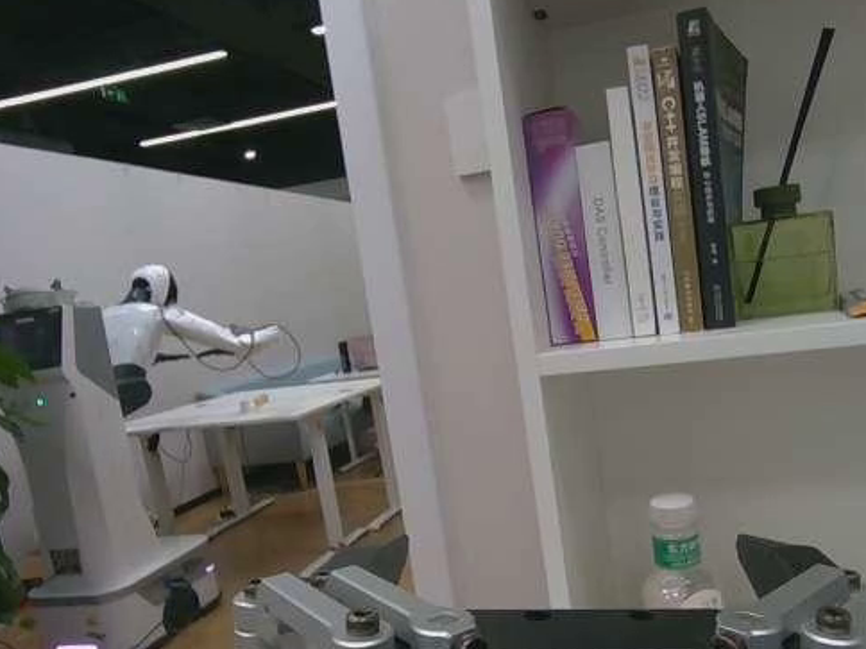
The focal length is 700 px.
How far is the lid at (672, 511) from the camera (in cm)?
60.9
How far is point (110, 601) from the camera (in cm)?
241.1
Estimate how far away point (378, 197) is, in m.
0.844
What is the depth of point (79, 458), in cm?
241.3
